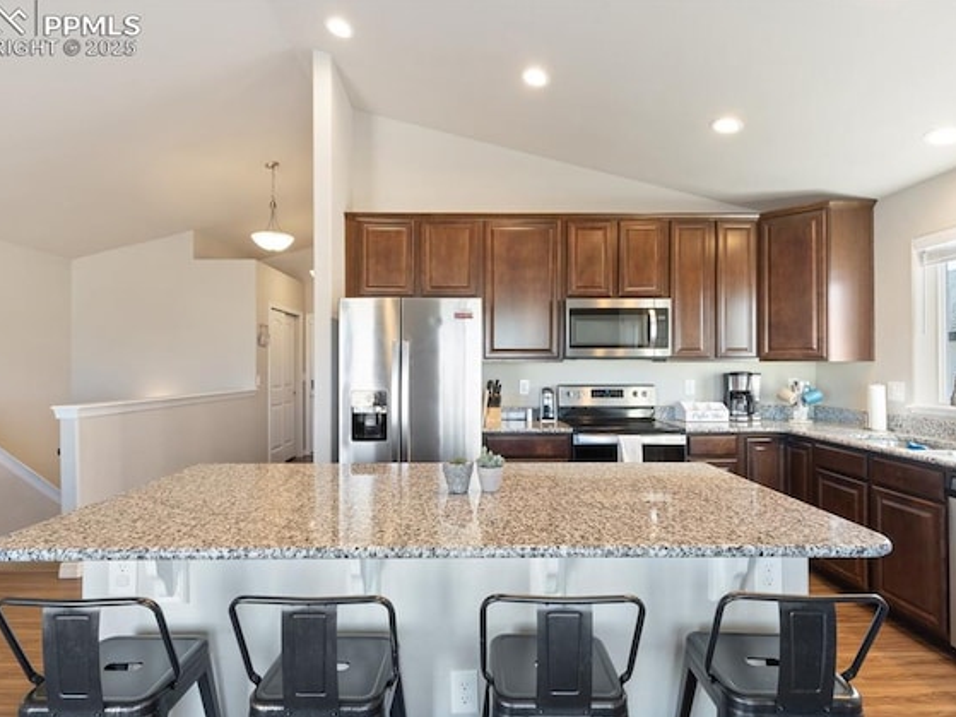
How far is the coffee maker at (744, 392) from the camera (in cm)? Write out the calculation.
Edge pixels: (741, 371), (741, 418)
Actual span: about 35.0 cm
Span in the image = 418 - 371 = 47 px
Focal length: about 550 px
Depth = focal length * actual span / span in the image = 550 * 35.0 / 47 = 409.6 cm
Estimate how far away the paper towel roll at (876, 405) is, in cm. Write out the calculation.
Edge pixels: (876, 383), (877, 432)
Actual span: about 30.5 cm
Span in the image = sqrt((877 - 876)^2 + (432 - 383)^2) = 49 px
Depth = focal length * actual span / span in the image = 550 * 30.5 / 49 = 342.3 cm
